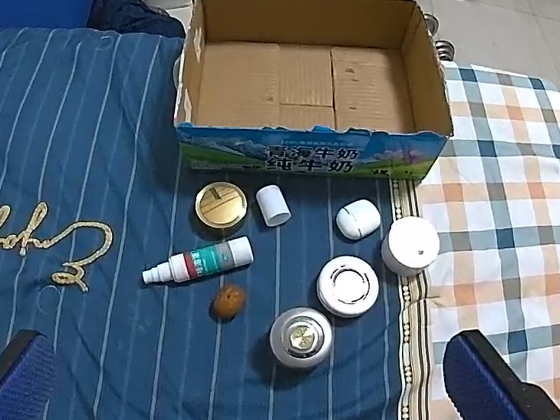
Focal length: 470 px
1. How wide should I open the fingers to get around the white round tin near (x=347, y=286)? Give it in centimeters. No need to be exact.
Somewhere near 8 centimeters.
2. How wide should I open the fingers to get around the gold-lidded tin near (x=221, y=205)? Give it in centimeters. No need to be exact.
Somewhere near 7 centimeters.
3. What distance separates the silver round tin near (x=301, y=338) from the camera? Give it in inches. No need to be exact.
Estimated at 20 inches.
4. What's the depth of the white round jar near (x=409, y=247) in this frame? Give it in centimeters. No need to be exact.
Around 55 centimeters.
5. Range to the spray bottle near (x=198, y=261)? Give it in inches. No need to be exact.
Approximately 22 inches.
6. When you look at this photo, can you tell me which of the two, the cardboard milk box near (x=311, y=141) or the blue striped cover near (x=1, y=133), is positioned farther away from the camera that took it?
The blue striped cover is further.
